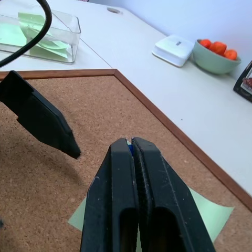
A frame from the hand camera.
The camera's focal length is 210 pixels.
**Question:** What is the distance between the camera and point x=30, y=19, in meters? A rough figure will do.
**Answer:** 0.36 m

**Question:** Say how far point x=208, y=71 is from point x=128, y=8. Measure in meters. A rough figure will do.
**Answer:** 0.46 m

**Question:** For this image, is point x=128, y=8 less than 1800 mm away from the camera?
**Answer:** yes

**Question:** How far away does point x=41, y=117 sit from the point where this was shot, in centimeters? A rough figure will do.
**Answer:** 15 cm

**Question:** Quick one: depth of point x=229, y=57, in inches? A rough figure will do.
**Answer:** 22 in

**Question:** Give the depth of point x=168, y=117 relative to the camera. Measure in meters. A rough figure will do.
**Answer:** 0.30 m

